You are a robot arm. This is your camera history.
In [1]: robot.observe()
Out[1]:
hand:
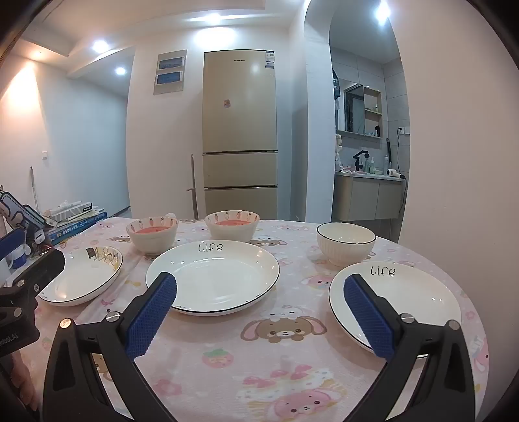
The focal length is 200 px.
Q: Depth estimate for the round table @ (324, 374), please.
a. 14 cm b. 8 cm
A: a
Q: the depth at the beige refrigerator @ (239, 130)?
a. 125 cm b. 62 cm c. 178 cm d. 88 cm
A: a
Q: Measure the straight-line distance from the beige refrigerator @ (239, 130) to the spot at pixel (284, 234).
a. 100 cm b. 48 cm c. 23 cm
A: a
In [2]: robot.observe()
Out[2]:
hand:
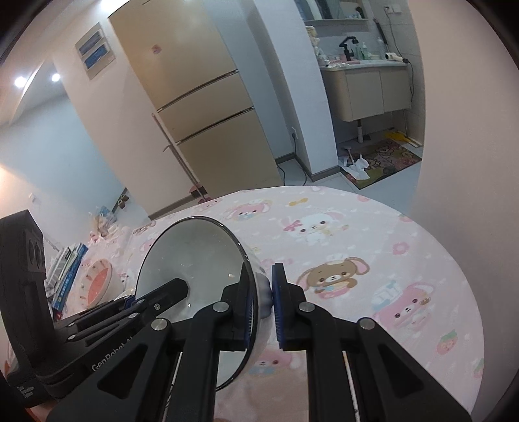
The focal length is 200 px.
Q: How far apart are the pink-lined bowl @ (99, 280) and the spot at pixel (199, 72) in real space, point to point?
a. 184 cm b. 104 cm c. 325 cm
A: b
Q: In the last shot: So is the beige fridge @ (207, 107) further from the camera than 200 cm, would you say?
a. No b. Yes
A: a
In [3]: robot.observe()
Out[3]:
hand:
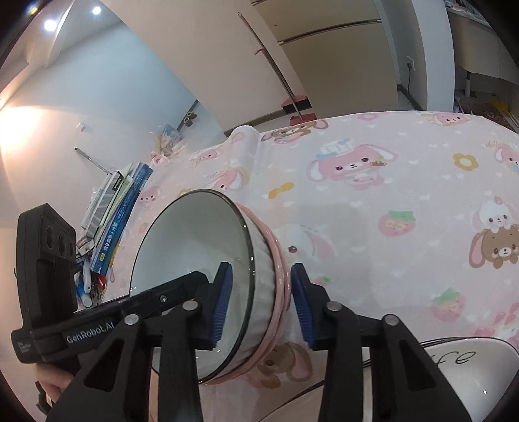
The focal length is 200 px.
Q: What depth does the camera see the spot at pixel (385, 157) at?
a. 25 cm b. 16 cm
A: b
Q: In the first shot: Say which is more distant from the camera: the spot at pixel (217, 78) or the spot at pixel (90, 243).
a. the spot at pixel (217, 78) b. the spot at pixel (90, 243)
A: a
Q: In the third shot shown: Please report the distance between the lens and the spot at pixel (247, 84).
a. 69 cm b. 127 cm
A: b
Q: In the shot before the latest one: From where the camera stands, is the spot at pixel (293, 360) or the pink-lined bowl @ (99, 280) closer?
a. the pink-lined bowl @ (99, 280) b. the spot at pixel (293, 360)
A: b
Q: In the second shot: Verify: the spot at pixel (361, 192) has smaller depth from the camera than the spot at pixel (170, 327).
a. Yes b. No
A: b
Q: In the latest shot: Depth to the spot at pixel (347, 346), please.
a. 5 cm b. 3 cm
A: a
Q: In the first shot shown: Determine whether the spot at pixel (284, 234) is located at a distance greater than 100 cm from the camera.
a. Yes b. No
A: b
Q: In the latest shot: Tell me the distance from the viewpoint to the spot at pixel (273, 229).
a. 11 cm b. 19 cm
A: b
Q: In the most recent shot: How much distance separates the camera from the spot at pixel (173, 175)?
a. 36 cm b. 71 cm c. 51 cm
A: a
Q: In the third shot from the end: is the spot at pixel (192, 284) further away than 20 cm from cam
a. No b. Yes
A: b
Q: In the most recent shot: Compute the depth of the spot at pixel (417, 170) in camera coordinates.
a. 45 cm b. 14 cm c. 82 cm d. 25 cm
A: b
